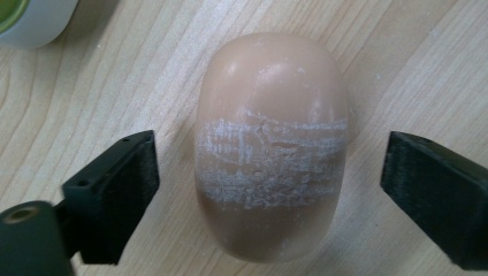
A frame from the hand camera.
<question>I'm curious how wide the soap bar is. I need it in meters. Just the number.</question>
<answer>0.049</answer>
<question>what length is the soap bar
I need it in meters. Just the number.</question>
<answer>0.077</answer>
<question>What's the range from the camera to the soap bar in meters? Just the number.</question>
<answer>0.075</answer>
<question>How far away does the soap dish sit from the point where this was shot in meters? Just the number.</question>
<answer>0.079</answer>
